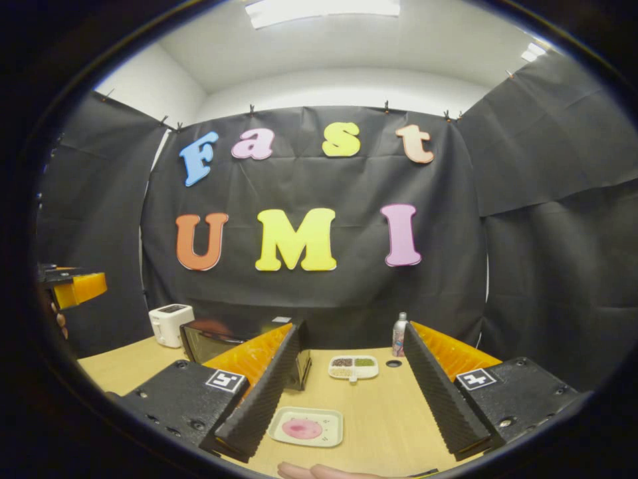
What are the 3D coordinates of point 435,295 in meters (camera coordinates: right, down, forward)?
(0.511, 0.282, 0.821)

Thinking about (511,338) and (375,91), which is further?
(375,91)

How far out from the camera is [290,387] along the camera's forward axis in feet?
1.393

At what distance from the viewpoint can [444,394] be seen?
54 mm

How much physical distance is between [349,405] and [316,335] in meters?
0.478

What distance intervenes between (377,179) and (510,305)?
891 mm

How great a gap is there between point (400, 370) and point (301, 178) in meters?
0.961

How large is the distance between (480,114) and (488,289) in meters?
1.058

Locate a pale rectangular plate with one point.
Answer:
(306, 428)

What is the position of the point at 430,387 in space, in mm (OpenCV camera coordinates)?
(52, 84, 71)

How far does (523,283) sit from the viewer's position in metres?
0.534

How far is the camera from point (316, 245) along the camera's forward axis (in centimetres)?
91.1

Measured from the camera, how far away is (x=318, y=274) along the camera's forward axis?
889mm

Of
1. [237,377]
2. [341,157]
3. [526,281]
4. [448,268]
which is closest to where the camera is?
[237,377]

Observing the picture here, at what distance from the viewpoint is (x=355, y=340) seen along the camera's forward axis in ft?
2.710

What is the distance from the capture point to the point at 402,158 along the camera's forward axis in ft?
3.071

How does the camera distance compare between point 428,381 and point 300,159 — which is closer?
point 428,381

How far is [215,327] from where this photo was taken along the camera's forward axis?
1.710 ft
